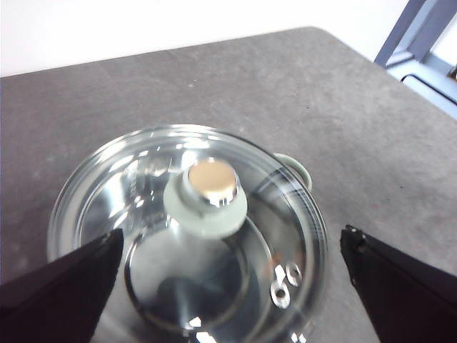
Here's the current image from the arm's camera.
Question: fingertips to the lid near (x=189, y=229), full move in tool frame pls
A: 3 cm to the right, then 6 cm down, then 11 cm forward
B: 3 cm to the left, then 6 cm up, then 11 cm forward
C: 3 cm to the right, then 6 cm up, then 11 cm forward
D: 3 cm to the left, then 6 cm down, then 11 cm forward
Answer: D

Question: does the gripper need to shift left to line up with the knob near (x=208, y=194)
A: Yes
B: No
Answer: A

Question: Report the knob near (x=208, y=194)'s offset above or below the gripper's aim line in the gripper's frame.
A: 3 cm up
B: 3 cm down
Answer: B

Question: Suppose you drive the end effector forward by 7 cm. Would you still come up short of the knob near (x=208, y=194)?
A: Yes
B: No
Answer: A

